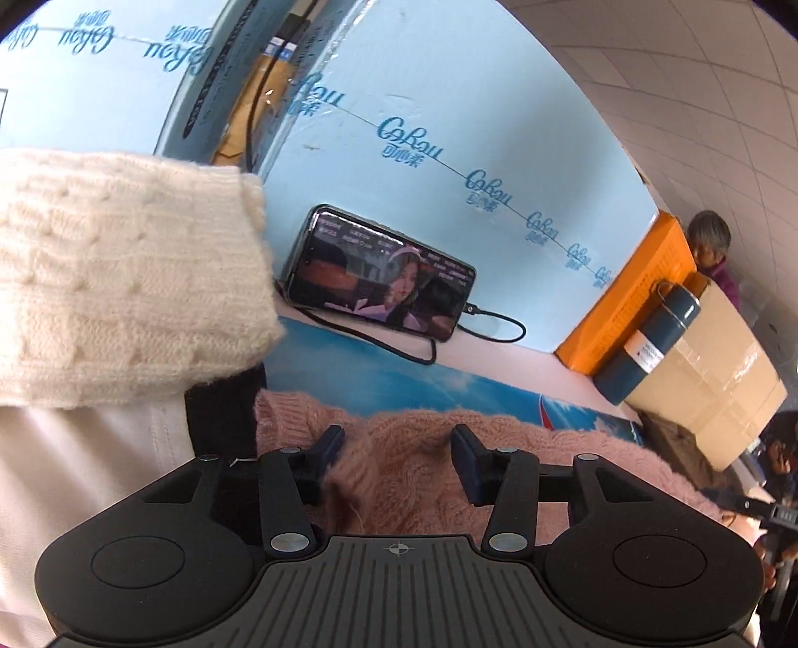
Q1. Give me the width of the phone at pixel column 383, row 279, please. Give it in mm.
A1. 71 millimeters

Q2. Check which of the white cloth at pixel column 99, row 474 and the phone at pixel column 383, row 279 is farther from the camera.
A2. The phone

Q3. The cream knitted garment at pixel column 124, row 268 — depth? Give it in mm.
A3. 85 millimeters

